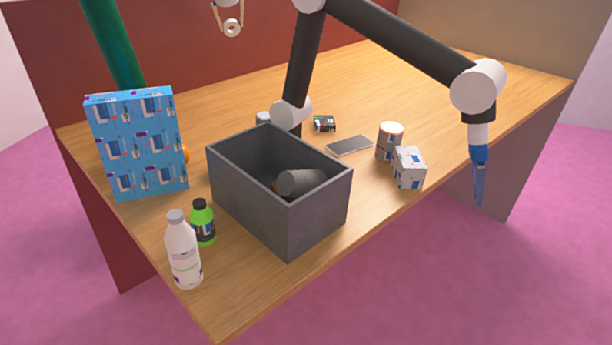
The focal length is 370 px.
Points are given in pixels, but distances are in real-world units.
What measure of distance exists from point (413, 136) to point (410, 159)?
0.275m

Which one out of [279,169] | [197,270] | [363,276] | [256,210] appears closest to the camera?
[197,270]

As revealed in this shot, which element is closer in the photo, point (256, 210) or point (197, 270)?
point (197, 270)

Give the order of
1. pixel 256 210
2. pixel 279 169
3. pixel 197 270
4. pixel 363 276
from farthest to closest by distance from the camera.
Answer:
pixel 363 276 > pixel 279 169 > pixel 256 210 > pixel 197 270

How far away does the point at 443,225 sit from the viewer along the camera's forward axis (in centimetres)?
230.8

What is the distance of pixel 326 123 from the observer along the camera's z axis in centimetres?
130.1

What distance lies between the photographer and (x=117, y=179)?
3.007 feet

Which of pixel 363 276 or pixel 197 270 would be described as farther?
pixel 363 276

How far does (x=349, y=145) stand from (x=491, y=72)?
0.562m

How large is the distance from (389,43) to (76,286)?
188.3 centimetres

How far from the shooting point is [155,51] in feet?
4.498

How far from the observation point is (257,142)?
1000 millimetres

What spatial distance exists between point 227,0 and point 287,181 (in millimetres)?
777

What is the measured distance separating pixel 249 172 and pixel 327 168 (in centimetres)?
25.2

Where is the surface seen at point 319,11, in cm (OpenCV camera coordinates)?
(2.9, -35.7, 82.8)

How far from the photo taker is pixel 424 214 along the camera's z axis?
238.1 cm

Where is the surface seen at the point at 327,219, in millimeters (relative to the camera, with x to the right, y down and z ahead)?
(50, 110, 856)

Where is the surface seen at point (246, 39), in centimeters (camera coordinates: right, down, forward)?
(-26.5, -58.7, 163.1)

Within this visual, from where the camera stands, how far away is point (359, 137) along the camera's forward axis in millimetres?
1270

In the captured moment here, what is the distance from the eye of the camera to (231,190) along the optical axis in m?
0.871

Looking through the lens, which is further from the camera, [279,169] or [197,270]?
[279,169]

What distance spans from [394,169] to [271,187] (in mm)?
386

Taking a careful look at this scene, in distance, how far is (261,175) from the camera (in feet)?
3.510
